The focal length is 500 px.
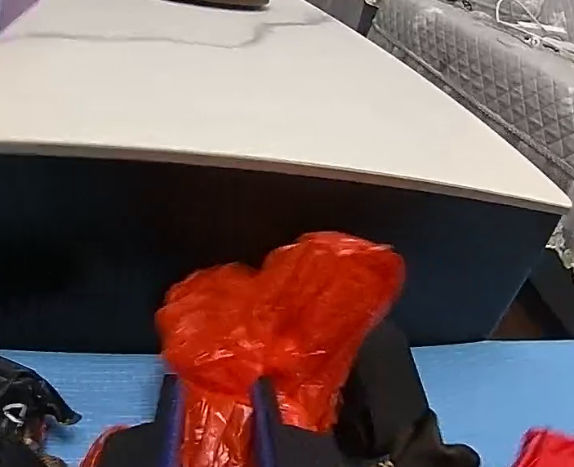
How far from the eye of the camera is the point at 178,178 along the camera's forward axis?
0.163 metres

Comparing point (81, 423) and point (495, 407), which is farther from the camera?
point (495, 407)

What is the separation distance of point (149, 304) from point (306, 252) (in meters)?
0.073

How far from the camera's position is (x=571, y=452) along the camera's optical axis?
160mm

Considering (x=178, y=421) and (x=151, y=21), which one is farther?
(x=151, y=21)

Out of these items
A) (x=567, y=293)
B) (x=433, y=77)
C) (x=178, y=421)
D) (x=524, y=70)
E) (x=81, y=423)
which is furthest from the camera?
(x=433, y=77)

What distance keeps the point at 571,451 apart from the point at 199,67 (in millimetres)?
241

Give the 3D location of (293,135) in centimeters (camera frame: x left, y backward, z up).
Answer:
(-0.3, -19.3, 3.8)

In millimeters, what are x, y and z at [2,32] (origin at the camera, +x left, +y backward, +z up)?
(158, -238, 119)

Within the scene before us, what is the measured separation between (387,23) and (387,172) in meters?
1.383

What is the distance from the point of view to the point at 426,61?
1.213m

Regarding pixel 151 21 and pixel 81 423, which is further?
pixel 151 21

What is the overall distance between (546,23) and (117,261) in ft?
6.147

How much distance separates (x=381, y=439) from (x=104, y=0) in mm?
366

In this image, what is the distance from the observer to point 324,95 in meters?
0.249

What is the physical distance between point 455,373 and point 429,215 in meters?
0.095

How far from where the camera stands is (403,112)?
10.37 inches

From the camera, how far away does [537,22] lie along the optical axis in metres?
1.438

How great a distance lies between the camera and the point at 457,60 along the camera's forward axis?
109.0 centimetres

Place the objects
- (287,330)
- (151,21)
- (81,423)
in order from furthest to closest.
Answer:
1. (151,21)
2. (81,423)
3. (287,330)

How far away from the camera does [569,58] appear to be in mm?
1331

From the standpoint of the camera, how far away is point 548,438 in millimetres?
163

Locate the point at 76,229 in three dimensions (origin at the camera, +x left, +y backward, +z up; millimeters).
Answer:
(73, -164, 2)
